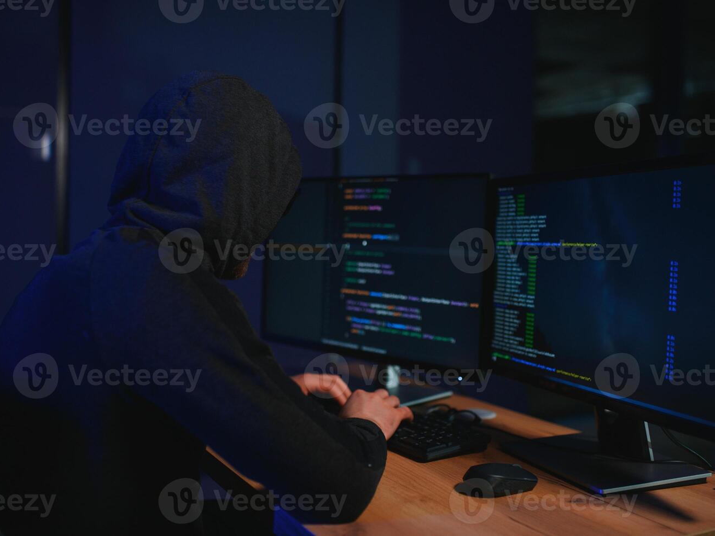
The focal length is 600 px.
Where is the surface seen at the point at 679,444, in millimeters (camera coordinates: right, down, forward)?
(595, 326, 1109)

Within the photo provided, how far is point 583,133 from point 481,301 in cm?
650

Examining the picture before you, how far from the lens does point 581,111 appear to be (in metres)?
8.30

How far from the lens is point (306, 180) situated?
1692 millimetres

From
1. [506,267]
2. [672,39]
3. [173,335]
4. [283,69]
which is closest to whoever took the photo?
[173,335]

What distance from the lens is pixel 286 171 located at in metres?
1.06

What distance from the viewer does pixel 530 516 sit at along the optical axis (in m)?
0.89

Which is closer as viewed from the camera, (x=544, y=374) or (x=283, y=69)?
(x=544, y=374)

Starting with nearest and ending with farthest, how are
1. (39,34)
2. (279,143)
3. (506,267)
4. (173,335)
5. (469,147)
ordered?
1. (173,335)
2. (279,143)
3. (506,267)
4. (39,34)
5. (469,147)

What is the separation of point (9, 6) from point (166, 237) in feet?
4.00

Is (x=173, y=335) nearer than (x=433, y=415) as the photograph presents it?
Yes

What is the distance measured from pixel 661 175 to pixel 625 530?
546mm

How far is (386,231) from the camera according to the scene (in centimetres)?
154

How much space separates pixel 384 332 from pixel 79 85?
1119mm

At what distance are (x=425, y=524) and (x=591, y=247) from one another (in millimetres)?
571

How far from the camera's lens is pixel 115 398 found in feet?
2.71

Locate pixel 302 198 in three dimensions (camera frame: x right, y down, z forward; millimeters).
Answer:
(-155, -196, 1714)

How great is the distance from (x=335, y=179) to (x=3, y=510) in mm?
1094

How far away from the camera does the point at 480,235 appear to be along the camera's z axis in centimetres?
139

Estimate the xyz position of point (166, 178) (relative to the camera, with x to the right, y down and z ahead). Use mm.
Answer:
(-281, -133, 894)

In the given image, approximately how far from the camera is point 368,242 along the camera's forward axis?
1.58 metres

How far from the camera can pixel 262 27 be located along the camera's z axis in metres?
2.02

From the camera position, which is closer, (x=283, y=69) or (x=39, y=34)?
(x=39, y=34)
